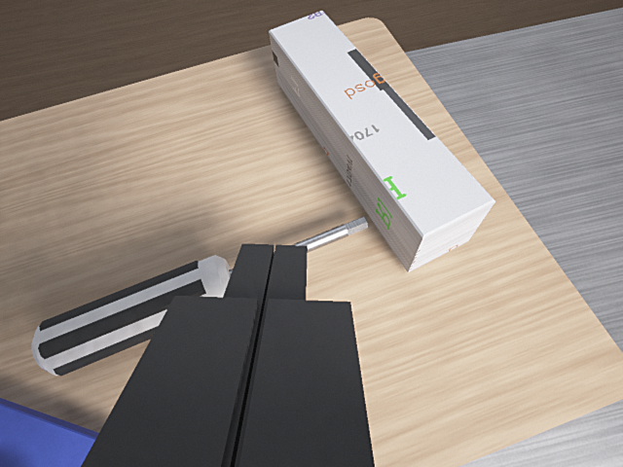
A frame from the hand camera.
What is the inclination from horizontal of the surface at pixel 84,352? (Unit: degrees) 53
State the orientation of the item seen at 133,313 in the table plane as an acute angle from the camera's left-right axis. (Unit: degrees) 23
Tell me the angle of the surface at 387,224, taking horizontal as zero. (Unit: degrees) 90
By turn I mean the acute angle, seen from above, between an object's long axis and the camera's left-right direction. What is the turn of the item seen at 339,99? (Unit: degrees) 63
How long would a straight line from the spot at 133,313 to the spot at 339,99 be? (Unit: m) 0.124
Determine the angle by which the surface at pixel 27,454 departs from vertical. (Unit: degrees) 90
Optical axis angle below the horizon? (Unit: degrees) 62
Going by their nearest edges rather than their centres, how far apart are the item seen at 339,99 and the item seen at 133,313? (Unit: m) 0.006
